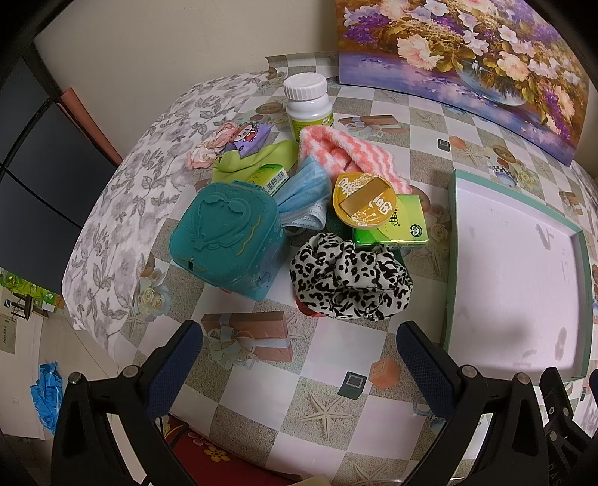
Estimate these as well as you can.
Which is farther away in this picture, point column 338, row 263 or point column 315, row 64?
point column 315, row 64
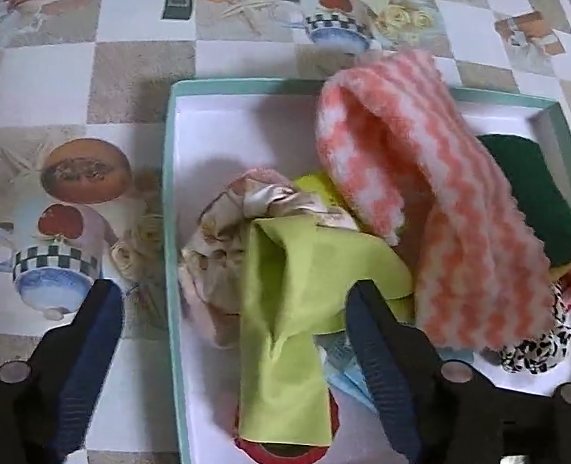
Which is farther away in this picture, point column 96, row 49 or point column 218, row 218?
point column 96, row 49
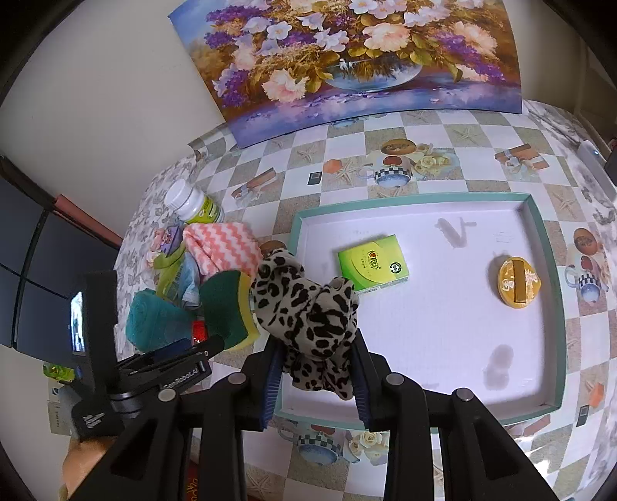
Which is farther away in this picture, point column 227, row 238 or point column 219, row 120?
point column 219, row 120
